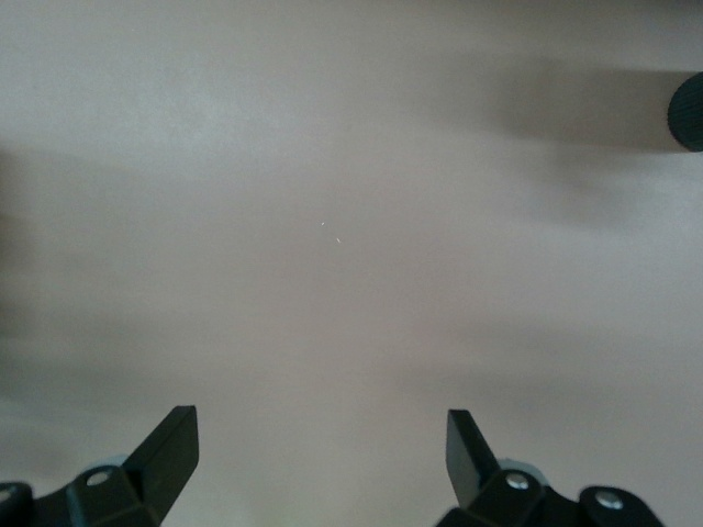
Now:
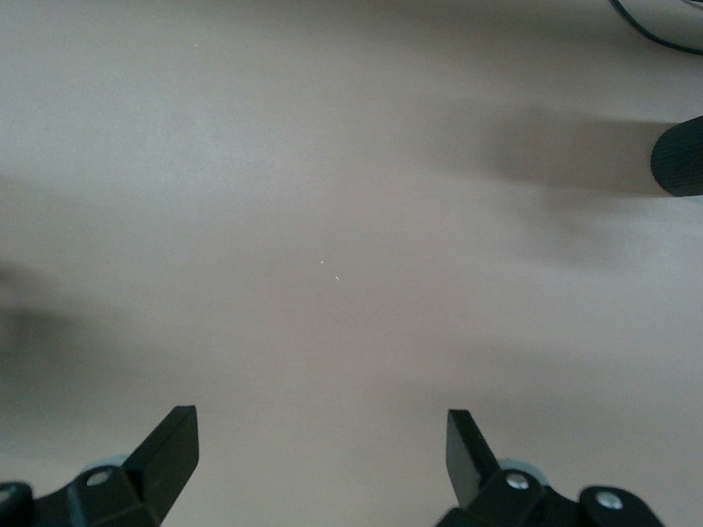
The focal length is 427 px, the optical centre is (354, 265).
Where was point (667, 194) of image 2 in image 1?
[683, 149]
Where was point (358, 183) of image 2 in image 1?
[359, 141]
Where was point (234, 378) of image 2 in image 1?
[235, 342]
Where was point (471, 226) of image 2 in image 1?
[476, 185]
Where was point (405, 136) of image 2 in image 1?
[408, 90]
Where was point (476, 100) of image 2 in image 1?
[482, 50]
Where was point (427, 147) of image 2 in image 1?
[431, 102]
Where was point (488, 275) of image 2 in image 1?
[493, 235]
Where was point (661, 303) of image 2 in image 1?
[673, 264]
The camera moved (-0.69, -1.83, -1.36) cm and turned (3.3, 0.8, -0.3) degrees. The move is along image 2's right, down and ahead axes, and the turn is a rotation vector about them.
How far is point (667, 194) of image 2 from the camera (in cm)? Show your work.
Same point in image 1: (683, 149)
Lens distortion: small
Without the rotation = (683, 149) rotated by (-3.3, -0.8, 0.3) degrees = (670, 178)
Parallax in y = 178 - 194 = -16 px
Pixels from centre = 178 - 265 = -87 px
Depth = (focal length · move down - pixels from centre · move ahead) / parallax = (427 · (-1.83) - (-87) · (-1.36)) / (-16) = (-781.41 - 118.32) / (-16) = -899.73 / (-16) = 56.2 cm
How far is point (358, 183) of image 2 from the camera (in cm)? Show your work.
Same point in image 1: (359, 141)
Lens distortion: small
Without the rotation = (359, 141) rotated by (-3.3, -0.8, 0.3) degrees = (354, 167)
Parallax in y = 167 - 183 = -16 px
Pixels from centre = 167 - 265 = -98 px
Depth = (focal length · move down - pixels from centre · move ahead) / parallax = (427 · (-1.83) - (-98) · (-1.36)) / (-16) = (-781.41 - 133.28) / (-16) = -914.69 / (-16) = 57.2 cm
